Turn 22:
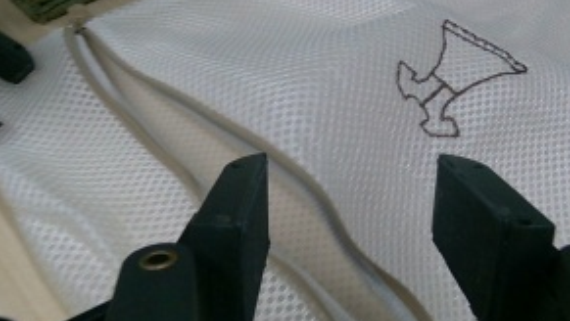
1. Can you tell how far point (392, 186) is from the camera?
Looks like 0.195 metres.
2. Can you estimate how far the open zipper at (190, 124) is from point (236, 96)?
Around 0.040 metres, point to point.
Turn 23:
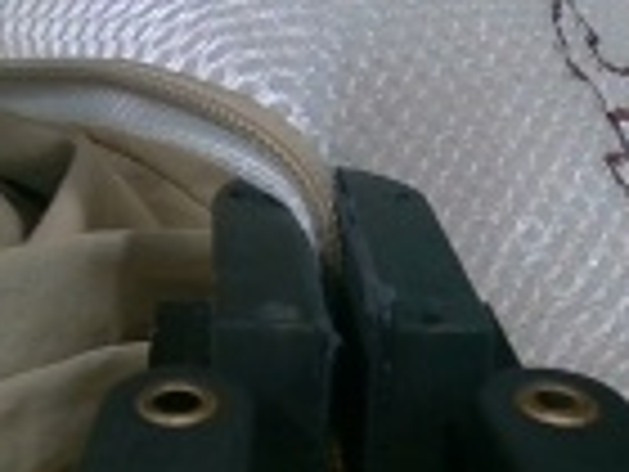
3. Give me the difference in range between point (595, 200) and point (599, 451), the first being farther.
Around 0.116 metres deeper.
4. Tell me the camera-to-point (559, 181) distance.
Estimated at 0.184 metres.
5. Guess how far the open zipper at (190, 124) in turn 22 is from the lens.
Around 0.227 metres.
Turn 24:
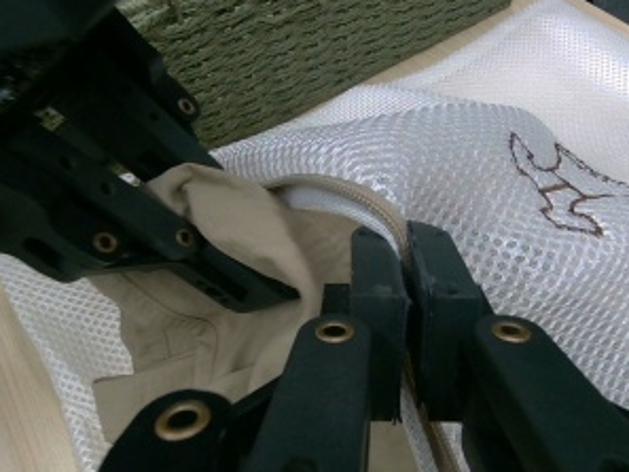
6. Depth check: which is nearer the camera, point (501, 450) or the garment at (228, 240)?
Point (501, 450) is closer to the camera.
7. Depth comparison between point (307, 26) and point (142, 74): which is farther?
The farther one is point (307, 26).
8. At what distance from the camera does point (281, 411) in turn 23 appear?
0.082 metres or so.
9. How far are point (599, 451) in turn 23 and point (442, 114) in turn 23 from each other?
approx 0.108 metres
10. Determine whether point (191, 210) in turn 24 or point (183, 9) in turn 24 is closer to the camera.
Point (191, 210) in turn 24 is closer to the camera.
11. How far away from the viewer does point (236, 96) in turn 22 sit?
Estimated at 0.199 metres.
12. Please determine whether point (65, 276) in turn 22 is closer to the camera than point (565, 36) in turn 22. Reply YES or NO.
YES
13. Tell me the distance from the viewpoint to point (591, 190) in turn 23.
Around 0.186 metres.
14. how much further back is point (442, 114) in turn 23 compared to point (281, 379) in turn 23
Roughly 0.091 metres farther from the camera.
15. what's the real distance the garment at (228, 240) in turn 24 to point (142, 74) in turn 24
That's roughly 0.060 metres.
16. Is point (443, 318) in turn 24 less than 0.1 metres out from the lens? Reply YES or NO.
YES
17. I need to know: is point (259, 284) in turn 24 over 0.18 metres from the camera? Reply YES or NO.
NO
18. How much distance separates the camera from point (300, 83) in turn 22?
Somewhere near 0.199 metres.
